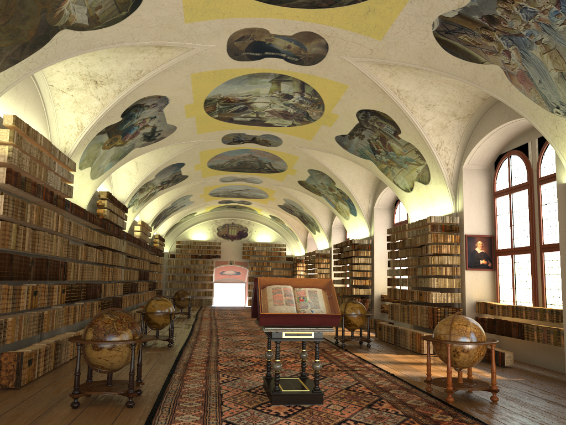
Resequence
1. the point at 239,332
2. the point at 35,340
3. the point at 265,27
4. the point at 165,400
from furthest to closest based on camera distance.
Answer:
the point at 239,332, the point at 35,340, the point at 265,27, the point at 165,400

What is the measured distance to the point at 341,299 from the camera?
23.0 m

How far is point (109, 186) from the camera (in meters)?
19.6

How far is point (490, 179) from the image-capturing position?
14.1 metres

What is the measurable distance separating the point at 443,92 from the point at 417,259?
4.87 meters

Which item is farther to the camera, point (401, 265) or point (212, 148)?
point (212, 148)

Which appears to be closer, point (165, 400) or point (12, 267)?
point (165, 400)

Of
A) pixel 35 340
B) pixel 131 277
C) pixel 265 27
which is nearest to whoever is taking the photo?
pixel 265 27

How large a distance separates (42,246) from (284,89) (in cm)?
781

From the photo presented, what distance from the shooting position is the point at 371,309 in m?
21.7

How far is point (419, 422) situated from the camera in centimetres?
673

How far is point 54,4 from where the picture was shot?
25.8 feet

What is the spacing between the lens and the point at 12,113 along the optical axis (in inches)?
402

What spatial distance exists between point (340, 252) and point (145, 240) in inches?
406

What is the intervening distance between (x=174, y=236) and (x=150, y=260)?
992 cm

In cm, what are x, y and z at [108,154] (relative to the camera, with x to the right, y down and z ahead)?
(-536, -207, 1502)

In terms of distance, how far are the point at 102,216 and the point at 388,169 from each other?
985 centimetres

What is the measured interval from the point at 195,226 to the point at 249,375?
29214 mm

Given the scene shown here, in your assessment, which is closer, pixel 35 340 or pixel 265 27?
pixel 265 27

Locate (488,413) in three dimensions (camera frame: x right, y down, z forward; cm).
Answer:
(310, 288, 740)

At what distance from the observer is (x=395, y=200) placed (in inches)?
849

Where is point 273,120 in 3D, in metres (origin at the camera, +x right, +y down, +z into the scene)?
(-0.32, -3.54, 17.14)

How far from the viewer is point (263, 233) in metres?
39.0
